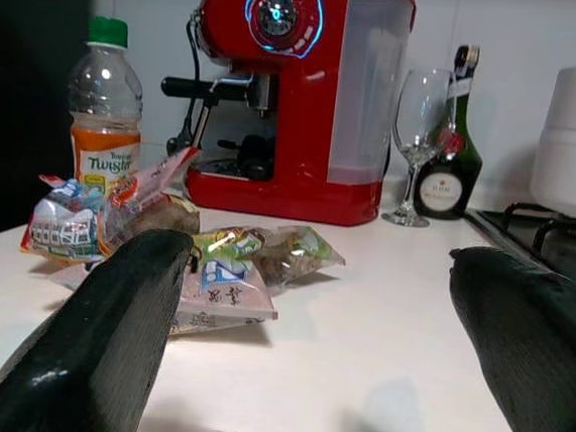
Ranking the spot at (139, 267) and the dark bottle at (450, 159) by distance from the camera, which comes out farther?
the dark bottle at (450, 159)
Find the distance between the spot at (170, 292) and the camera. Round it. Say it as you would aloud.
nine centimetres
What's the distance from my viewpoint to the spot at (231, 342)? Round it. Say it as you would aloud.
twenty-one centimetres
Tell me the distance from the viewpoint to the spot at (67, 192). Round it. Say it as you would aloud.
twenty-six centimetres
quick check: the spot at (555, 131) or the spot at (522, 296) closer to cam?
the spot at (522, 296)
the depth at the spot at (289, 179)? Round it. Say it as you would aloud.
forty-nine centimetres
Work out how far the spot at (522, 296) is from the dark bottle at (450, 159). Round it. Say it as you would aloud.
fifty-two centimetres
